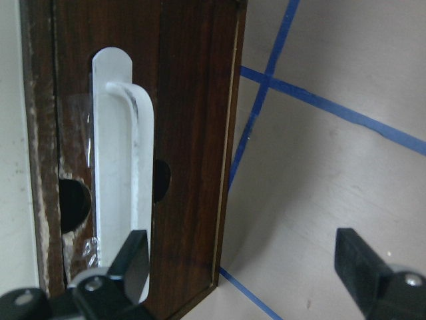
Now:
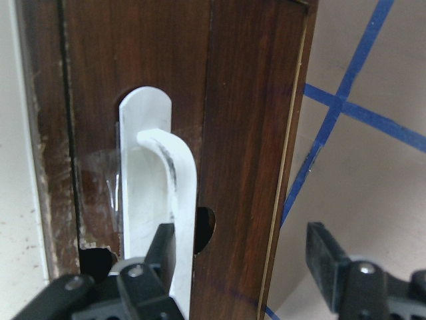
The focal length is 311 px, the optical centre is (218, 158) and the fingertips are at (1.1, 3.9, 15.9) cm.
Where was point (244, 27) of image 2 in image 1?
[188, 12]
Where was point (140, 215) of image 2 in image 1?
[108, 154]
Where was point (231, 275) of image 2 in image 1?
[186, 229]
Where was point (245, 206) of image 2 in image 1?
[196, 166]
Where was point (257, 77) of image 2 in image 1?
[201, 55]
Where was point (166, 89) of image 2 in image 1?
[128, 52]
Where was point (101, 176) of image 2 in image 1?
[77, 116]
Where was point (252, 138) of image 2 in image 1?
[199, 106]
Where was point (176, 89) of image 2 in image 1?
[135, 54]
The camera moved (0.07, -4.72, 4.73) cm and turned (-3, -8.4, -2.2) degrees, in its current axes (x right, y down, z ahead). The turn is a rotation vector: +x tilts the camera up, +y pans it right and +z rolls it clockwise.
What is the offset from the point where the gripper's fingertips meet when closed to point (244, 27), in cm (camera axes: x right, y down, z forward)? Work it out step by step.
Match in image 1: (188, 12)
Lens distortion: small
Without the rotation = (188, 12) rotated by (3, 8.4, 2.2) degrees = (240, -8)
Parallax in y = -8 − 27 = -35 px
Pixels from centre = -8 − 158 = -166 px
Depth = (focal length × move down − pixels from centre × move ahead) ÷ parallax = (311 × (-4.72) − (-166) × 4.73) ÷ (-35) = (-1467.92 − (-785.18)) ÷ (-35) = -682.74 ÷ (-35) = 19.5 cm
Right of the camera = (x − centre x) × depth ÷ focal length = (244 − 218) × 19.5 ÷ 311 = 1.6 cm
Down from the camera = (y − centre y) × depth ÷ focal length = (27 − 158) × 19.5 ÷ 311 = -8.2 cm
From the fingertips = (right, down, depth) − fingertips = (1.6, -8.2, 19.5) − (1.1, 3.9, 15.9) = (0.5, -12.1, 3.6) cm
Between the fingers? no
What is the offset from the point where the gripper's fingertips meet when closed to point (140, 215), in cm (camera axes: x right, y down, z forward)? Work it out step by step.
Match in image 1: (108, 154)
Lens distortion: small
Without the rotation = (108, 154) rotated by (3, 8.4, 2.2) degrees = (157, 135)
Parallax in y = 135 − 215 = -80 px
Pixels from centre = 135 − 158 = -23 px
Depth = (focal length × move down − pixels from centre × move ahead) ÷ parallax = (311 × (-4.72) − (-23) × 4.73) ÷ (-80) = (-1467.92 − (-108.79)) ÷ (-80) = -1359.13 ÷ (-80) = 17.0 cm
Right of the camera = (x − centre x) × depth ÷ focal length = (140 − 218) × 17.0 ÷ 311 = -4.3 cm
Down from the camera = (y − centre y) × depth ÷ focal length = (215 − 158) × 17.0 ÷ 311 = 3.1 cm
From the fingertips = (right, down, depth) − fingertips = (-4.3, 3.1, 17.0) − (1.1, 3.9, 15.9) = (-5.4, -0.8, 1.1) cm
Between the fingers? no
